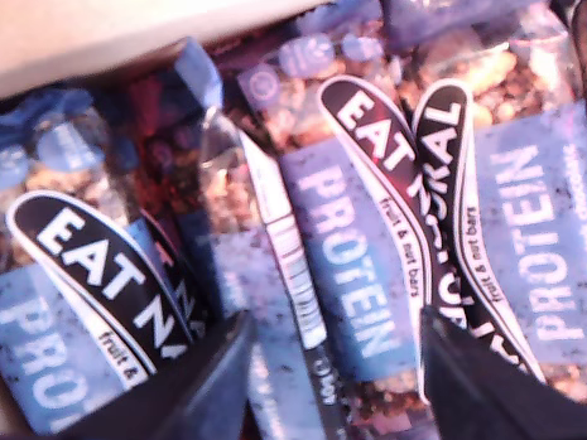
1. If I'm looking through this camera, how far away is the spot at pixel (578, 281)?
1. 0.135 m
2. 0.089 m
1.
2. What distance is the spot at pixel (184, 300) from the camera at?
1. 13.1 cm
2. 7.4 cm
1.
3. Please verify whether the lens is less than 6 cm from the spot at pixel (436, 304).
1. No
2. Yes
1.
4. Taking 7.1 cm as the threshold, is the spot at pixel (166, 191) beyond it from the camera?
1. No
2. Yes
2.
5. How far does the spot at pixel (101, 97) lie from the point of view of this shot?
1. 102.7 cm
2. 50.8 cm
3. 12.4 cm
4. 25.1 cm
3.
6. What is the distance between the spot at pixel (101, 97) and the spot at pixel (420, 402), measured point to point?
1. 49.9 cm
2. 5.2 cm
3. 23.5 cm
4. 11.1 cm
4.
